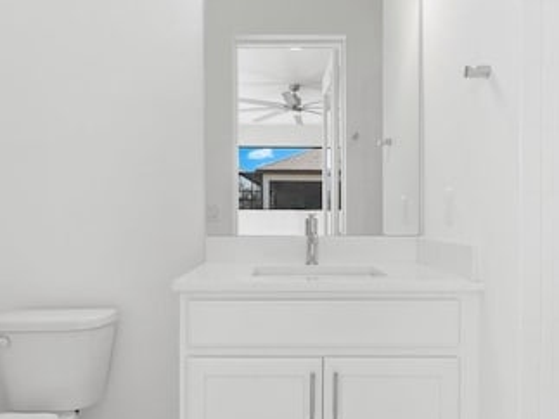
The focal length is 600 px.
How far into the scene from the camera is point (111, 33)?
92.5 inches

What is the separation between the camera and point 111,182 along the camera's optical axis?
2354 mm

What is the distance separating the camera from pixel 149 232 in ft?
7.71

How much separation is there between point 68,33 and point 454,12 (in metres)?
1.44

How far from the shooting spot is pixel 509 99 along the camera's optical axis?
1.40m

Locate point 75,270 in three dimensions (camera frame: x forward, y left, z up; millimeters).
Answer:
(2352, 791, -239)

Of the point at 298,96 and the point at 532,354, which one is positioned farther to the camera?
the point at 298,96

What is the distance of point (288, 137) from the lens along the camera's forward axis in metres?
2.34

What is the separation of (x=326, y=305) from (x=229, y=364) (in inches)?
12.7

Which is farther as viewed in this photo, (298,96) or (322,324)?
(298,96)

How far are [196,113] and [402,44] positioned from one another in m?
0.85

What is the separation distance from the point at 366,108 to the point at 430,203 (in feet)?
1.47

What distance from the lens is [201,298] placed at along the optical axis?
172cm

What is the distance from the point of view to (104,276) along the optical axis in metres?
2.35

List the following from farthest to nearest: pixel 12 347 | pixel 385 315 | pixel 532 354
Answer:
1. pixel 12 347
2. pixel 385 315
3. pixel 532 354

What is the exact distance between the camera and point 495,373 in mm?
1518

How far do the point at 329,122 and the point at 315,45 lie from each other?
30 centimetres

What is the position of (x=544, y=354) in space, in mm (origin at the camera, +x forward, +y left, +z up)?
(1296, -576, -314)

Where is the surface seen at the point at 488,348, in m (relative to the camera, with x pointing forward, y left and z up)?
(1.59, -0.56, -0.37)

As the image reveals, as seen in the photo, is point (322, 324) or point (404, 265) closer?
point (322, 324)

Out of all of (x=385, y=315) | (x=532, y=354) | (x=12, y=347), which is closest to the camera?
(x=532, y=354)

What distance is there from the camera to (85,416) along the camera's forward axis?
2349 mm

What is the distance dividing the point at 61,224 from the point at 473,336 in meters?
1.57
